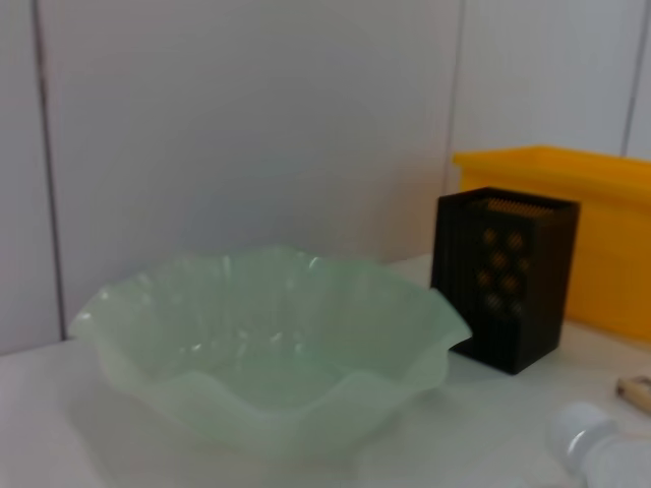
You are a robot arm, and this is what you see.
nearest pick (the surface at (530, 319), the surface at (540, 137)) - The surface at (530, 319)
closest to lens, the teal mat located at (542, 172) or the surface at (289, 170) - Not in view
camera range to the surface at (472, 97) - 64 centimetres
